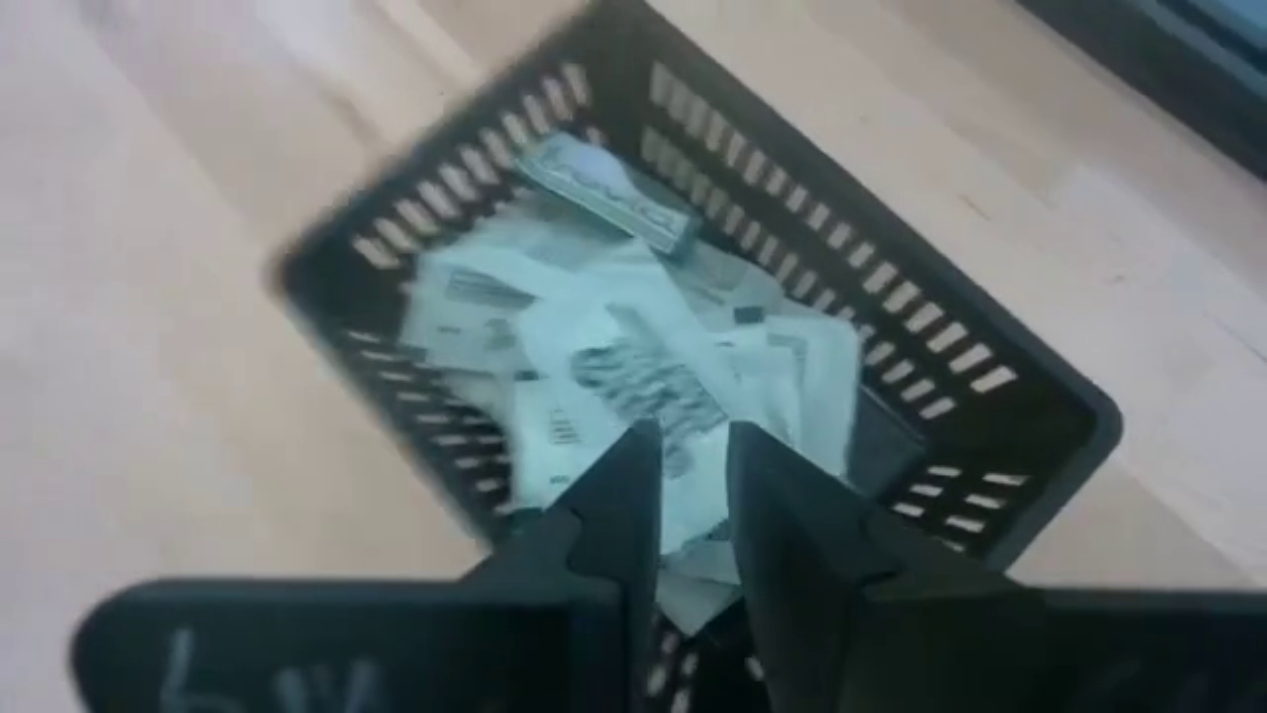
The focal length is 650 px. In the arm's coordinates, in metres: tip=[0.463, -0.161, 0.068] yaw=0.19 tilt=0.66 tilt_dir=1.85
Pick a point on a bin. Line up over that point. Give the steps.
Bin: pixel (951, 357)
Spot straight below the gripper: (690, 484)
Error right in the picture ≈ 0.063 m
Error up in the picture ≈ 0.031 m
Picture right, in the arm's axes = (cos(yaw), sin(yaw)) = (cos(0.19), sin(0.19)) = (0.982, 0.189)
Picture up, in the arm's axes = (-sin(yaw), cos(yaw)) = (-0.189, 0.982)
Move = error right * picture right + error up * picture up = 0.063 * (0.982, 0.189) + 0.031 * (-0.189, 0.982) = (0.056, 0.042) m
Target = tip + move = (0.463, -0.161) + (0.056, 0.042) = (0.519, -0.119) m
Distance to move = sqrt(0.056^2 + 0.042^2) = 0.070 m
Lined up to begin with (within 0.02 m)? 0.070 >= 0.02, so no
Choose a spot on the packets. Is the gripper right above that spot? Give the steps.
Packets: pixel (596, 377)
Spot straight below the gripper: (690, 484)
Error right in the picture ≈ -0.021 m
Error up in the picture ≈ 0.023 m
Picture right, in the arm's axes = (cos(yaw), sin(yaw)) = (cos(0.19), sin(0.19)) = (0.982, 0.189)
Picture up, in the arm's axes = (-sin(yaw), cos(yaw)) = (-0.189, 0.982)
Move = error right * picture right + error up * picture up = -0.021 * (0.982, 0.189) + 0.023 * (-0.189, 0.982) = (-0.025, 0.019) m
Target = tip + move = (0.463, -0.161) + (-0.025, 0.019) = (0.438, -0.142) m
Distance to move = sqrt((-0.025)^2 + 0.019^2) = 0.031 m
Lined up (within 0.02 m)? 0.031 >= 0.02, so no
